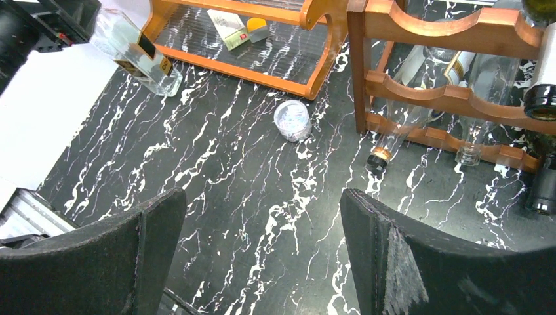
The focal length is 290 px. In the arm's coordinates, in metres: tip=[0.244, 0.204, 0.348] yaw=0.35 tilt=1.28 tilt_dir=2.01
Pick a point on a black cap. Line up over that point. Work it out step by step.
Black cap: pixel (377, 163)
Where the gripper would land: (336, 249)
Gap right in the image ≈ 0.077 m
Gap up in the image ≈ 0.114 m
Image right, in the arm's axes = (cos(yaw), sin(yaw)) = (cos(0.35), sin(0.35)) = (0.939, 0.343)
Image up, in the arm's axes = (-sin(yaw), cos(yaw)) = (-0.343, 0.939)
Move = gap right * image right + gap up * image up = 0.077 * (0.939, 0.343) + 0.114 * (-0.343, 0.939) = (0.033, 0.133) m
New position = tip + move = (0.244, 0.204) + (0.033, 0.133) = (0.277, 0.337) m
Length of the move = sqrt(0.033^2 + 0.133^2) = 0.137 m
Lined up before moving (within 0.02 m)? 0.137 >= 0.02, so no
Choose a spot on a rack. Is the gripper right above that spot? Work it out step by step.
Rack: pixel (493, 32)
Where the gripper would land: (336, 249)
Gap right in the image ≈ 0.169 m
Gap up in the image ≈ 0.139 m
Image right, in the arm's axes = (cos(yaw), sin(yaw)) = (cos(0.35), sin(0.35)) = (0.939, 0.343)
Image up, in the arm's axes = (-sin(yaw), cos(yaw)) = (-0.343, 0.939)
Move = gap right * image right + gap up * image up = 0.169 * (0.939, 0.343) + 0.139 * (-0.343, 0.939) = (0.111, 0.188) m
New position = tip + move = (0.244, 0.204) + (0.111, 0.188) = (0.355, 0.392) m
Length of the move = sqrt(0.111^2 + 0.188^2) = 0.218 m
Lined up (within 0.02 m)? 0.218 >= 0.02, so no
